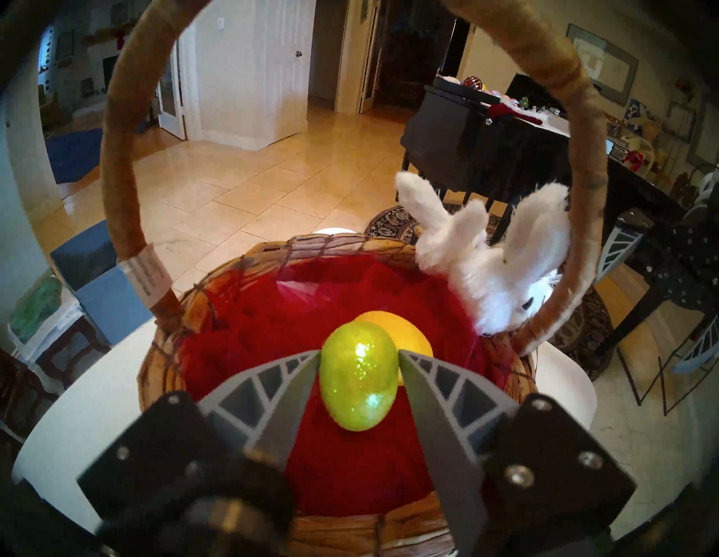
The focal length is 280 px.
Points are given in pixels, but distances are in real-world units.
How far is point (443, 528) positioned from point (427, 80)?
5056 millimetres

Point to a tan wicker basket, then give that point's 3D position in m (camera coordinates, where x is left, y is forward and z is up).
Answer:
(163, 373), at (0.101, 0.127, -0.049)

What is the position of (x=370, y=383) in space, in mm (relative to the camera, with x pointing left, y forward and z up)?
(-5, 110, -43)

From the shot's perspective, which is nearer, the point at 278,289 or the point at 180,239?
the point at 278,289

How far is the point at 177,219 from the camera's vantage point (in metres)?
1.689

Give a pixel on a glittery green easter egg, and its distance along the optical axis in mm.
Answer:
(358,373), 110 mm

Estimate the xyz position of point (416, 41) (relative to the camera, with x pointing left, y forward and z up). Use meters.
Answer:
(-0.851, 3.557, 3.516)

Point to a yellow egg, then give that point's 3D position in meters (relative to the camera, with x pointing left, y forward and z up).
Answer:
(408,331), at (-0.028, 0.153, -0.030)

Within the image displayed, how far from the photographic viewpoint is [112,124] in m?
0.067

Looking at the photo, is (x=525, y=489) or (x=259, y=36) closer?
(x=525, y=489)

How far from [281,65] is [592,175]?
3.361 m

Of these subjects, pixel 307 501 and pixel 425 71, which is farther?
pixel 425 71

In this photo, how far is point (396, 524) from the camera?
95 mm

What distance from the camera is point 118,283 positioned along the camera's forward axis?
2.971ft

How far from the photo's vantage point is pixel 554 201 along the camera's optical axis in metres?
0.106

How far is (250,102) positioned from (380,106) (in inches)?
119.33

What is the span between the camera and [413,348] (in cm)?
14.8

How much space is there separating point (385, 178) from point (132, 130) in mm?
2750

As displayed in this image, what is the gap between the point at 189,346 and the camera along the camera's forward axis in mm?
142

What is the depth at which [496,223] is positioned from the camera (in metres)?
2.196
